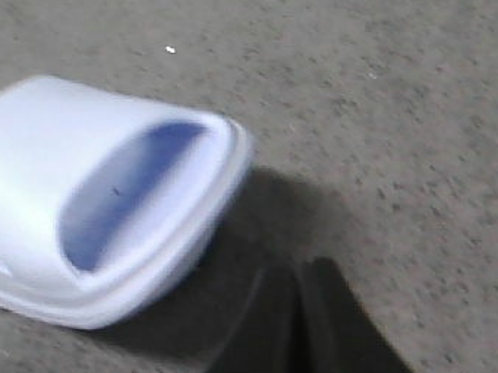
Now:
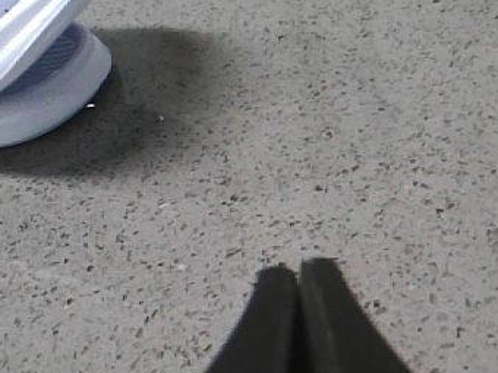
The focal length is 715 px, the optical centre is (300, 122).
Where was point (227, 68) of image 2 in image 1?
[338, 241]
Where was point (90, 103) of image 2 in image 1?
[197, 267]
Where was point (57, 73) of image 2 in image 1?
hidden
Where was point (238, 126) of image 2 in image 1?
hidden
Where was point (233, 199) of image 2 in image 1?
out of view
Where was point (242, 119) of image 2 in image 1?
hidden
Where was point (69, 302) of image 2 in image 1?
out of view
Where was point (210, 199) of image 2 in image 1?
out of view
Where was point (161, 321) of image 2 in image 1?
out of view
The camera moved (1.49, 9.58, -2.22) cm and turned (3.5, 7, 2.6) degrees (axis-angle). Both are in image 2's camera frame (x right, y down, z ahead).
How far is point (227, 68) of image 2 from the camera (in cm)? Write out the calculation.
In image 1: (338, 241)
Lens distortion: small
Corrected for the turn = (338, 241) rotated by (-3.5, -7, -2.6) degrees = (257, 287)
Parallax in y = 287 - 68 = 219 px
Pixels from centre = 287 - 122 = 165 px
Depth = (focal length * move down - pixels from centre * move ahead) / parallax = (715 * 9.58 - 165 * (-2.22)) / 219 = (6849.7 - (-366.3)) / 219 = 7216 / 219 = 32.9 cm
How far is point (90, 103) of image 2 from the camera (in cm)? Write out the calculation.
In image 1: (197, 267)
Lens distortion: small
Corrected for the turn = (197, 267) rotated by (-3.5, -7, -2.6) degrees = (112, 324)
Parallax in y = 324 - 103 = 221 px
Pixels from centre = 324 - 122 = 202 px
Depth = (focal length * move down - pixels from centre * move ahead) / parallax = (715 * 9.58 - 202 * (-2.22)) / 221 = (6849.7 - (-448.44)) / 221 = 7298.14 / 221 = 33.0 cm
